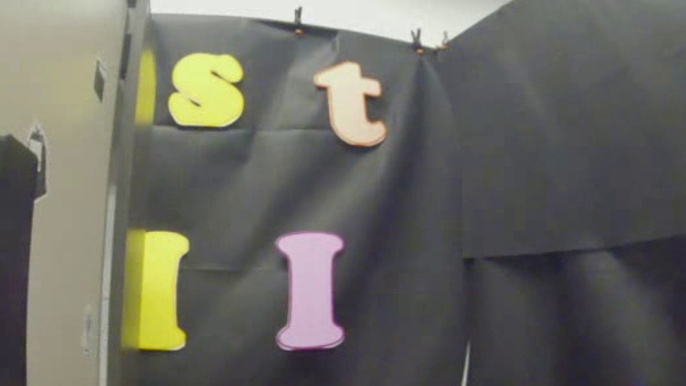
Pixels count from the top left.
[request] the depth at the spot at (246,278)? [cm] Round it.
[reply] Its depth is about 85 cm.
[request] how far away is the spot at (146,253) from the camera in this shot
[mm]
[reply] About 798 mm from the camera.
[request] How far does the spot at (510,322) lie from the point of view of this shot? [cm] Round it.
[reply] 83 cm, roughly.
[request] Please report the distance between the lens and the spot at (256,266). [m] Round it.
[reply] The depth is 0.87 m.
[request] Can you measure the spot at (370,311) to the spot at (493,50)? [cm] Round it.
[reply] ~80 cm
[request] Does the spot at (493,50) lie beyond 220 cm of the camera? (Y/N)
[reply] N.
